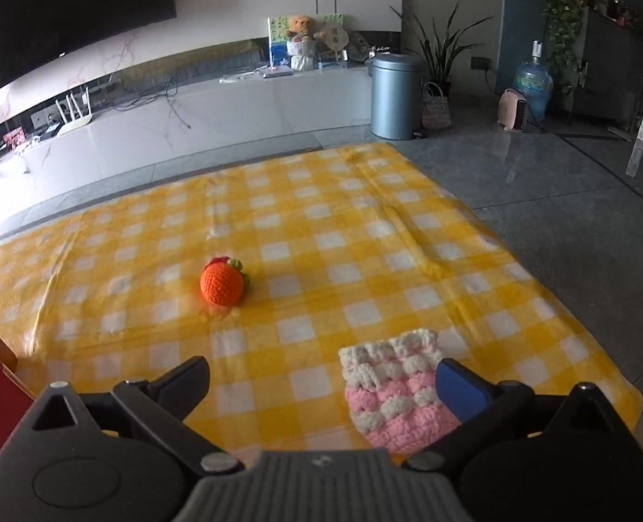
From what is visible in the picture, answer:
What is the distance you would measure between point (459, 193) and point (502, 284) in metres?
0.973

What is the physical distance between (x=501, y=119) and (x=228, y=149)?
153.3 cm

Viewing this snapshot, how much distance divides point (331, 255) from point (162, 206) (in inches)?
10.41

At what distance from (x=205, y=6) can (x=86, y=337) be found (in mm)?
1659

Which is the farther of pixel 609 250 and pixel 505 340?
pixel 609 250

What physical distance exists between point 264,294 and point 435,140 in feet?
4.856

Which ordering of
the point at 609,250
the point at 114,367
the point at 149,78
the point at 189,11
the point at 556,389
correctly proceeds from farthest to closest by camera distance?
the point at 149,78 > the point at 189,11 > the point at 609,250 > the point at 114,367 > the point at 556,389

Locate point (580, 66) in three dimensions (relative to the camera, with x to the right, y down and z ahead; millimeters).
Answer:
(1728, -1338, 1599)

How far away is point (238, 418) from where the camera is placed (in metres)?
0.239

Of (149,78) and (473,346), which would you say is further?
(149,78)

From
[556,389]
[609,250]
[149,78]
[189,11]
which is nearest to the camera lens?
[556,389]

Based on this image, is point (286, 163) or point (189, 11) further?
point (189, 11)

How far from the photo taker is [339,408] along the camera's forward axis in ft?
0.800

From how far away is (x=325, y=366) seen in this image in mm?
272

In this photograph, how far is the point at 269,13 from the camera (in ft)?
4.596

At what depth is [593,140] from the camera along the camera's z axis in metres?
1.785

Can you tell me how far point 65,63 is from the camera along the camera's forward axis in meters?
1.193

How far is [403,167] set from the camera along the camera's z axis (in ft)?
1.666

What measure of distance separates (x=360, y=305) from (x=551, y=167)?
1618 mm

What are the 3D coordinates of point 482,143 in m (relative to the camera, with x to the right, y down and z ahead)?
(0.790, -0.589, 1.547)

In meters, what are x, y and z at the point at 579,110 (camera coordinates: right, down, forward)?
(1.850, -1.115, 1.855)

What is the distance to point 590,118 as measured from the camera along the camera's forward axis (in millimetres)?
2082

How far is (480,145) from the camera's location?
1537mm
